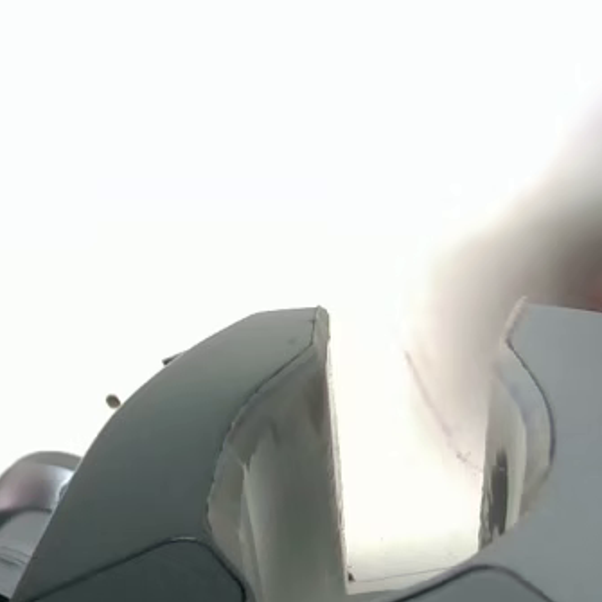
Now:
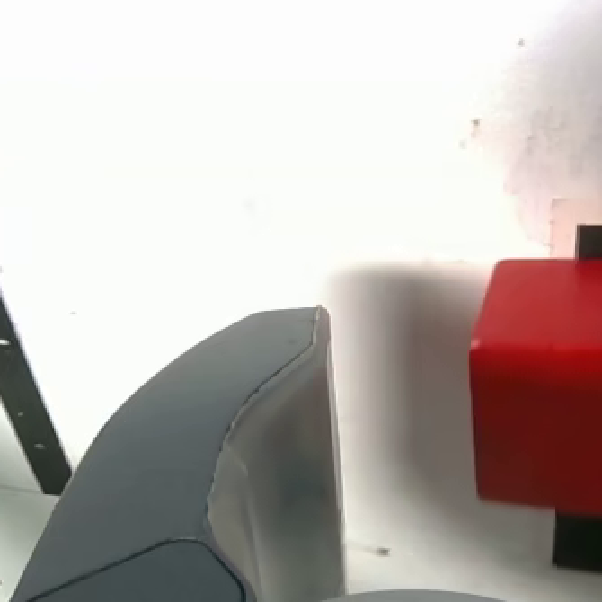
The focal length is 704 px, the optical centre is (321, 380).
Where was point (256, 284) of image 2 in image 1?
[426, 398]
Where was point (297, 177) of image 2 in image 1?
[434, 330]
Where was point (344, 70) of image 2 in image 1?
[445, 268]
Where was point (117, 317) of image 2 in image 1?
[342, 447]
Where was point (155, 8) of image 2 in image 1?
[331, 269]
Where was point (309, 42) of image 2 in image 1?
[422, 260]
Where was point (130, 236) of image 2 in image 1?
[340, 395]
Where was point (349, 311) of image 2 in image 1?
[489, 396]
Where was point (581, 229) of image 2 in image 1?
out of view
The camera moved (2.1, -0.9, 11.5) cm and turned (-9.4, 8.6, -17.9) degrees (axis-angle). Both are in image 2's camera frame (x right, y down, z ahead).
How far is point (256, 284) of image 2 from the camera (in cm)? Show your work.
Same point in image 1: (426, 398)
Lens distortion: small
Corrected for the turn = (426, 398) rotated by (9.4, -8.6, 17.9) degrees = (329, 299)
Parallax in x = 329 - 256 = 73 px
Pixels from centre = 329 - 321 = 8 px
Depth = (focal length × move right - pixels from centre × move ahead) / parallax = (704 × 2.1 - 8 × 11.5) / 73 = (1478.4 - 92) / 73 = 1386.4 / 73 = 19.0 cm
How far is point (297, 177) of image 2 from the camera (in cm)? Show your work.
Same point in image 1: (434, 330)
Lens distortion: small
Corrected for the turn = (434, 330) rotated by (9.4, -8.6, 17.9) degrees = (358, 236)
Parallax in x = 358 - 297 = 61 px
Pixels from centre = 358 - 321 = 37 px
Depth = (focal length × move right - pixels from centre × move ahead) / parallax = (704 × 2.1 - 37 × 11.5) / 61 = (1478.4 - 425.5) / 61 = 1052.9 / 61 = 17.3 cm
